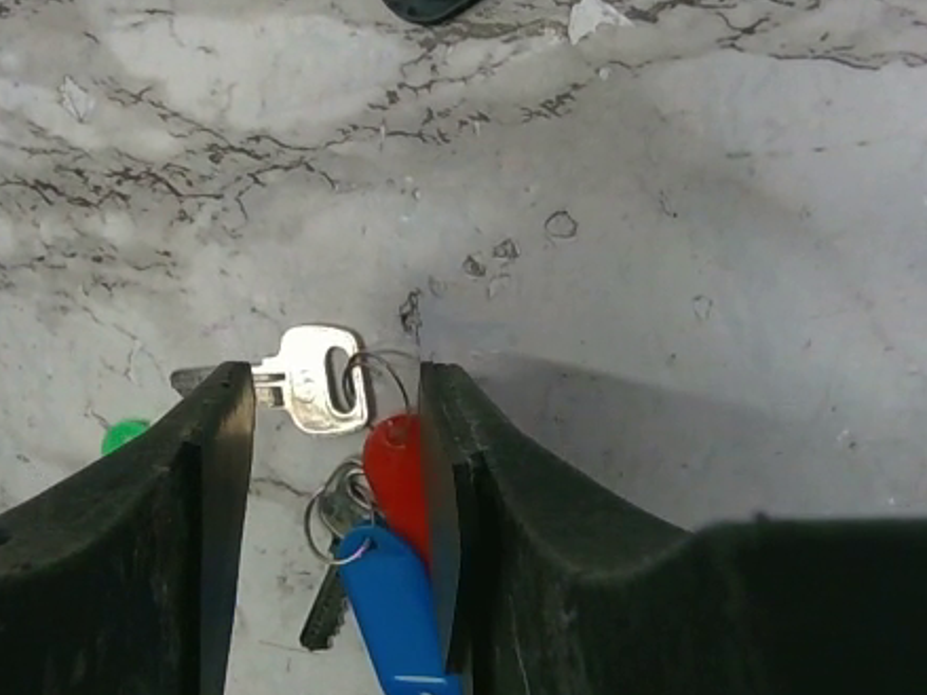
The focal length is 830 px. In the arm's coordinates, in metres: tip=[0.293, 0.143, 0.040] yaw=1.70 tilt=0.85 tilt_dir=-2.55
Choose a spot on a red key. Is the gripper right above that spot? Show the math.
Red key: pixel (395, 476)
Where the gripper would land: (398, 345)
Offset right in the image: about 0.001 m
Offset up in the image: about -0.027 m
Image right, in the arm's axes = (cos(yaw), sin(yaw)) = (cos(1.70), sin(1.70)) = (-0.129, 0.992)
Image up, in the arm's axes = (-sin(yaw), cos(yaw)) = (-0.992, -0.129)
Move = offset right * image right + offset up * image up = 0.001 * (-0.129, 0.992) + (-0.027) * (-0.992, -0.129) = (0.027, 0.004) m
Target = tip + move = (0.293, 0.143) + (0.027, 0.004) = (0.320, 0.147) m
Distance to move = sqrt(0.027^2 + 0.004^2) = 0.027 m
Lined up (within 0.02 m)? 0.027 >= 0.02, so no
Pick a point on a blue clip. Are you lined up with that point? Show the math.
Blue clip: pixel (385, 581)
Where the gripper would land: (398, 345)
Offset right in the image: about -0.001 m
Offset up in the image: about -0.051 m
Image right, in the arm's axes = (cos(yaw), sin(yaw)) = (cos(1.70), sin(1.70)) = (-0.129, 0.992)
Image up, in the arm's axes = (-sin(yaw), cos(yaw)) = (-0.992, -0.129)
Move = offset right * image right + offset up * image up = -0.001 * (-0.129, 0.992) + (-0.051) * (-0.992, -0.129) = (0.051, 0.006) m
Target = tip + move = (0.293, 0.143) + (0.051, 0.006) = (0.344, 0.149) m
Distance to move = sqrt(0.051^2 + 0.006^2) = 0.051 m
Lined up (within 0.02 m)? 0.051 >= 0.02, so no
